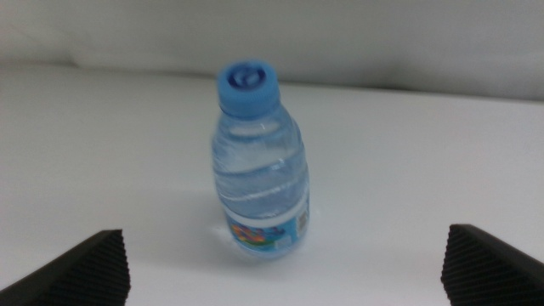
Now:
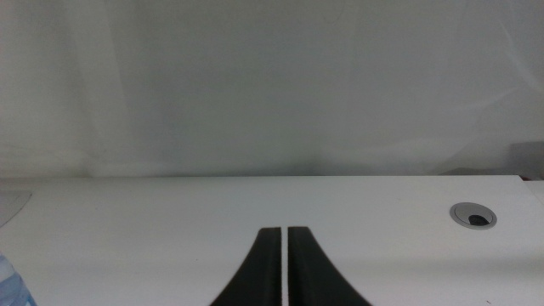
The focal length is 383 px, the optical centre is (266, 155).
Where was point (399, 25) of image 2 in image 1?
out of view
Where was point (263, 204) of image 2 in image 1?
[315, 136]
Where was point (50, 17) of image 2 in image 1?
out of view
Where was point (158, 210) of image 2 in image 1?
[166, 131]
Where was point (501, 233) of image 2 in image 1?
out of view
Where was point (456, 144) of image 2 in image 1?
out of view
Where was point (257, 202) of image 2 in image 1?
[308, 132]
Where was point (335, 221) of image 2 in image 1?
[425, 179]
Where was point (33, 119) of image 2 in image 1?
out of view
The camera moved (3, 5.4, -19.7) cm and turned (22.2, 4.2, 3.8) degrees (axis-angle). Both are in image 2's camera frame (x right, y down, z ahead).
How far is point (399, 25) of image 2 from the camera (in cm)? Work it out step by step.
Same point in image 1: out of view, so can't triangulate
Estimated depth ≈ 52.2 cm
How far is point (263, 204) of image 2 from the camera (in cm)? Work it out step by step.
Same point in image 1: (315, 136)
Lens distortion: small
Without the rotation = (315, 136) rotated by (-22.2, -4.2, -3.8) degrees = (292, 287)
Disparity in y = 287 − 204 = 83 px
Pixels from centre = 287 − 155 = 132 px
Depth = (focal length × move down − pixels from centre × move ahead) ÷ disparity = (383 × 5.4 − 132 × (-19.7)) ÷ 83 = (2068.2 − (-2600.4)) ÷ 83 = 4668.6 ÷ 83 = 56.2 cm
